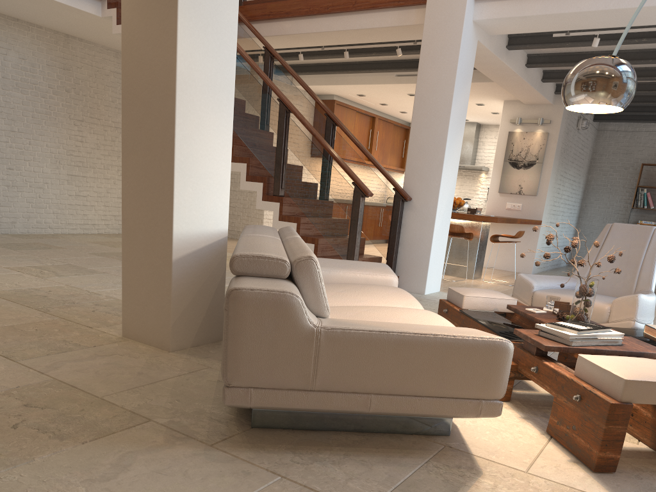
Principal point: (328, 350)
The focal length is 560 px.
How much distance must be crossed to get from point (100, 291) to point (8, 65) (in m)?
4.93

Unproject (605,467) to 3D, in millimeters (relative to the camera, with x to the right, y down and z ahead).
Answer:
(1132, 479, 2282)

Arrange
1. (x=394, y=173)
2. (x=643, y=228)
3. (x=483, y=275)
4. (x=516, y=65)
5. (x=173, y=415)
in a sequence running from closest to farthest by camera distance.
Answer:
1. (x=173, y=415)
2. (x=643, y=228)
3. (x=516, y=65)
4. (x=483, y=275)
5. (x=394, y=173)

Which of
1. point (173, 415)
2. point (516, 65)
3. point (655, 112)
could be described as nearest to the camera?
point (173, 415)

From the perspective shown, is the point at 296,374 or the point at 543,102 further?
the point at 543,102

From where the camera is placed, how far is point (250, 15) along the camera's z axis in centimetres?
719

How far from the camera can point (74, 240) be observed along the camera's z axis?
26.5ft

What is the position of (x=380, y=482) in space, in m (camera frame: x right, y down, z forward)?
(0.19, 0.48, 2.04)

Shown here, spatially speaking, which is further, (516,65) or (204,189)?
(516,65)

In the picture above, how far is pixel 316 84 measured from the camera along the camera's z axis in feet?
32.3

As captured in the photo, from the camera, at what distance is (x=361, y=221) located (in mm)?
5617

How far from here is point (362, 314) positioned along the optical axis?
282 centimetres

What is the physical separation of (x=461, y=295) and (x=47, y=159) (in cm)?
712

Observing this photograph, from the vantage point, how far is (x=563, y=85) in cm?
260

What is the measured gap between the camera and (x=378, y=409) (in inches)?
84.9

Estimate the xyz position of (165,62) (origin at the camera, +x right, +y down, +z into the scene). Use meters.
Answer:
(-0.85, -1.51, 2.94)

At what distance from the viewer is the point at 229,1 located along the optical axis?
10.2ft

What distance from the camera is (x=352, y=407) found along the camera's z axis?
7.03 ft

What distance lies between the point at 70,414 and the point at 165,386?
0.51 m

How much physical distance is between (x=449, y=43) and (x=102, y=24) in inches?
184

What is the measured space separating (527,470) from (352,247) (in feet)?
12.3

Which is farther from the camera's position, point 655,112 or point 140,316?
point 655,112

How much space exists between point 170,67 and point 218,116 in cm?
38
